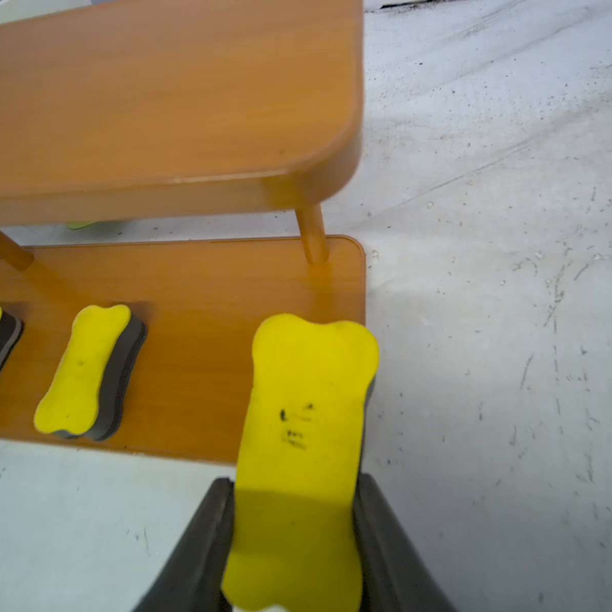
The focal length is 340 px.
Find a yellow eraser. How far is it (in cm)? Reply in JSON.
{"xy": [308, 381], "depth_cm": 9.7}
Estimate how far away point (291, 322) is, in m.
0.106
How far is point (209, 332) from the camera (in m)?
0.213
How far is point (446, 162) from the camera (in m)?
0.257
